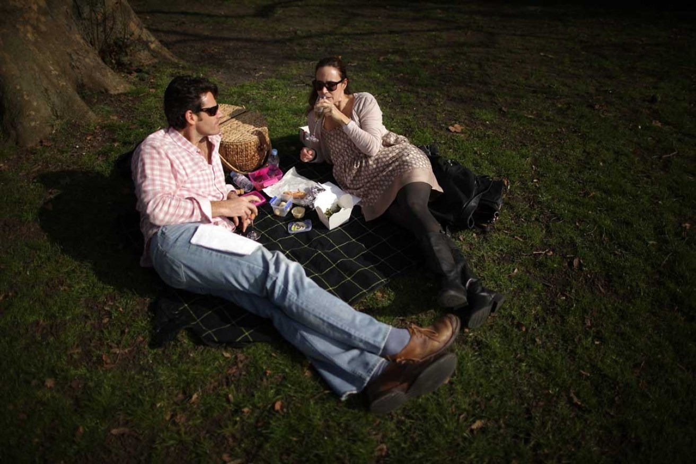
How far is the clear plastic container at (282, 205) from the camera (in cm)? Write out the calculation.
Edges: (269, 203), (292, 203)
Real span ≈ 26.1 cm
Span in the image = 292 - 269 = 23 px
Focal length ≈ 410 px
Distance = focal length × real span / span in the image = 410 × 26.1 / 23 = 465.3 cm
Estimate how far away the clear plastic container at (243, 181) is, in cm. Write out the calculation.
Edges: (232, 170), (248, 192)
Real span ≈ 33.0 cm
Span in the image = √((248 - 232)² + (192 - 170)²) = 27 px
Distance = focal length × real span / span in the image = 410 × 33.0 / 27 = 501.1 cm
